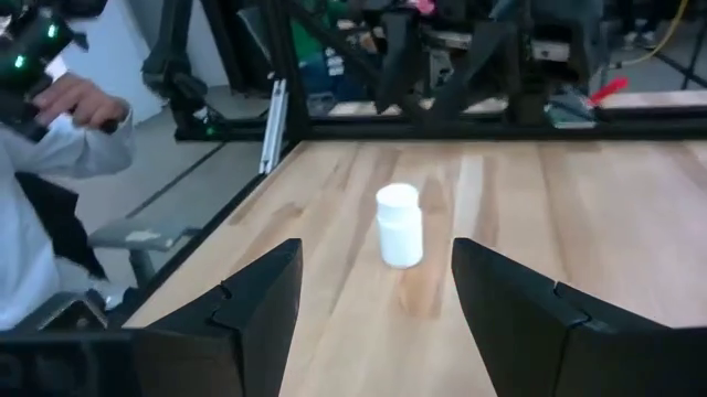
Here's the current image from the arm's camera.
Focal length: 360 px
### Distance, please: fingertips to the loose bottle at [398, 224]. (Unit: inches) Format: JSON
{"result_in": 8.0}

